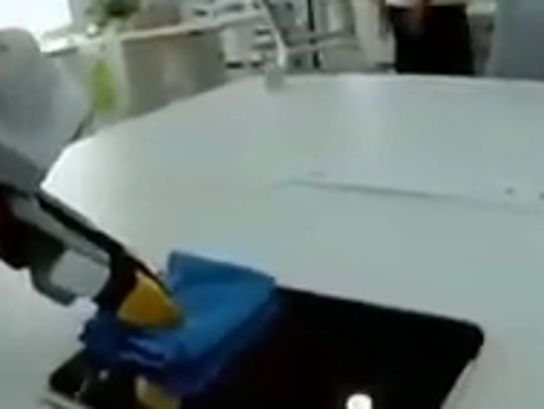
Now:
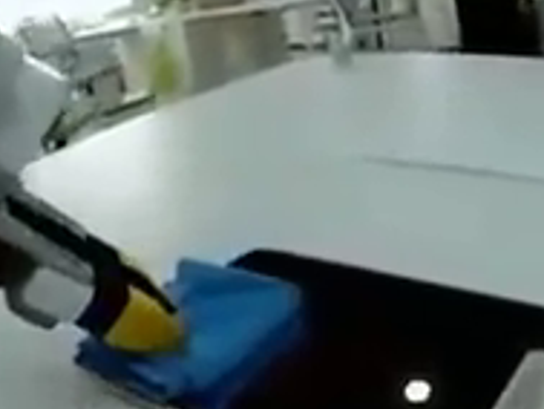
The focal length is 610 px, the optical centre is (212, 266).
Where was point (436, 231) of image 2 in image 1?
[362, 250]
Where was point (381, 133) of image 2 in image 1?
[313, 155]
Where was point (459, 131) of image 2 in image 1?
[388, 151]
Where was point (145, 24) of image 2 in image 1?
[83, 44]
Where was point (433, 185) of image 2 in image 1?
[361, 205]
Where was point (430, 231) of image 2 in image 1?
[357, 250]
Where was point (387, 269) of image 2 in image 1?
[315, 287]
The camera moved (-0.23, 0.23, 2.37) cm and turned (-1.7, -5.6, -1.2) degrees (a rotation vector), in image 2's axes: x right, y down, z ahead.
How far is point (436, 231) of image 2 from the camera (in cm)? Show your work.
Match in image 1: (362, 250)
Lens distortion: too large to triangulate
Estimated depth: about 42.5 cm
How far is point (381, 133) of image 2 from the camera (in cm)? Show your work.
Match in image 1: (313, 155)
Lens distortion: too large to triangulate
Estimated depth: about 66.1 cm
